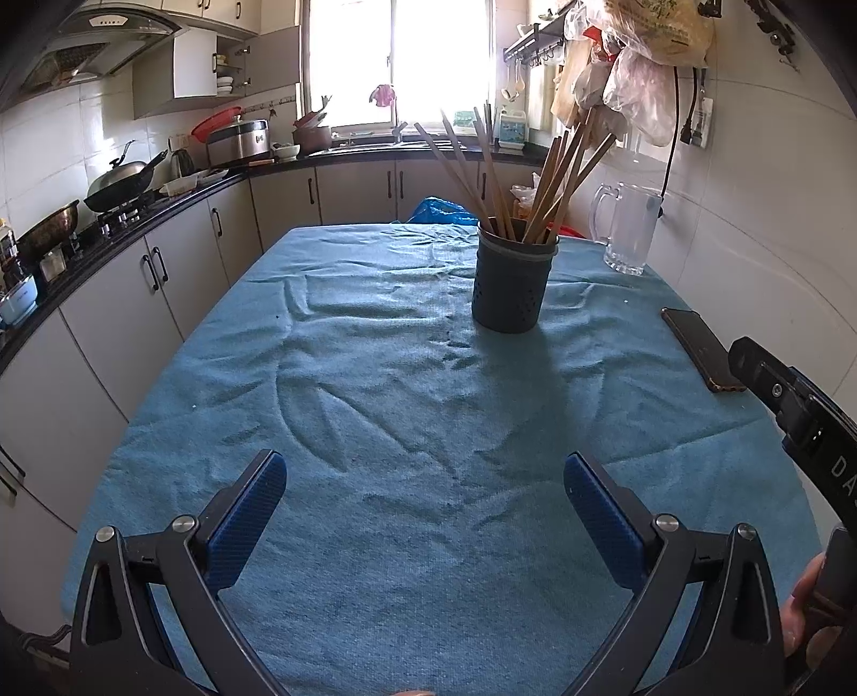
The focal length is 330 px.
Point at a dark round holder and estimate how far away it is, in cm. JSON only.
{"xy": [510, 281], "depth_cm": 29.8}
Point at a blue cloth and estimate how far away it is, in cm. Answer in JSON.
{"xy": [423, 552], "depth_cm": 17.0}
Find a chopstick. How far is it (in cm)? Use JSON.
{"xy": [504, 223], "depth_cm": 32.3}
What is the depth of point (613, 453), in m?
0.222
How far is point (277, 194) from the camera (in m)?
1.329
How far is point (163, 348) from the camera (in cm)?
85.2
